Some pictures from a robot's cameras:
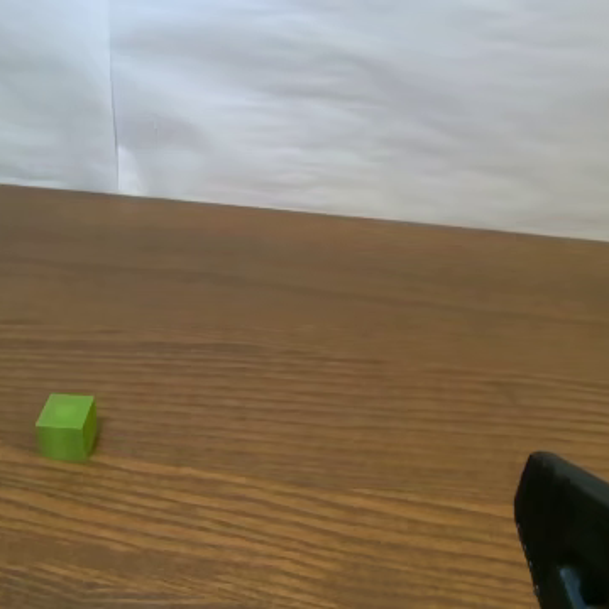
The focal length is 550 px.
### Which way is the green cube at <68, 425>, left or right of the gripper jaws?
Left

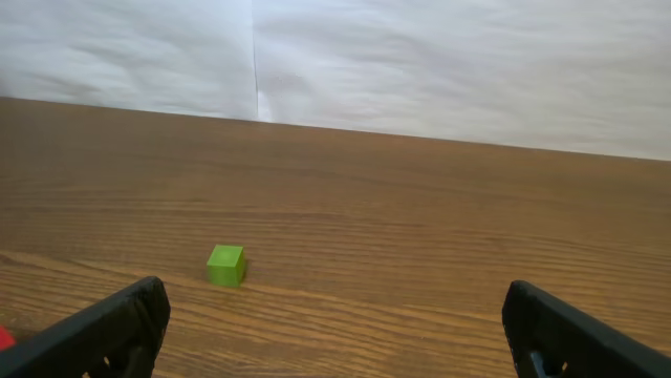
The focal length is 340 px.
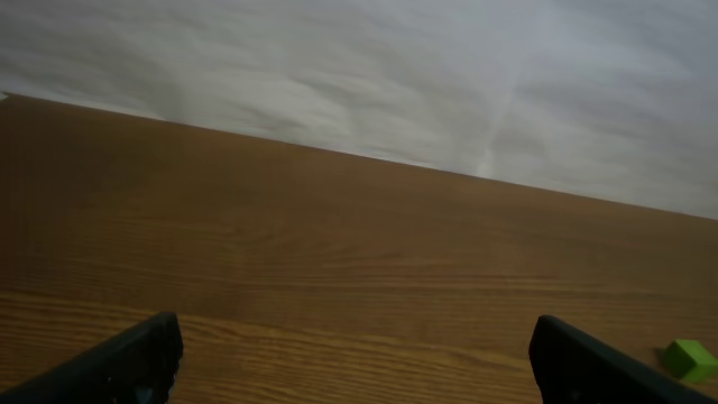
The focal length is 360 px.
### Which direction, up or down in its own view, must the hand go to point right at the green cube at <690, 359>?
Down

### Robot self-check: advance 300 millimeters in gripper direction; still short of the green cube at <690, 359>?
Nope

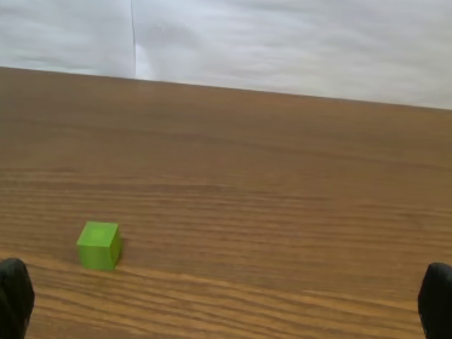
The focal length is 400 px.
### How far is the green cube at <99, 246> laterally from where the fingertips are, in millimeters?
107 millimeters left

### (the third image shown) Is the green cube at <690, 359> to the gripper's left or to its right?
Right

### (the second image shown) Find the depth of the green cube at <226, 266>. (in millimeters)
About 305 millimeters

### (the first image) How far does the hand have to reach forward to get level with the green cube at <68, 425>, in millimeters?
About 145 millimeters

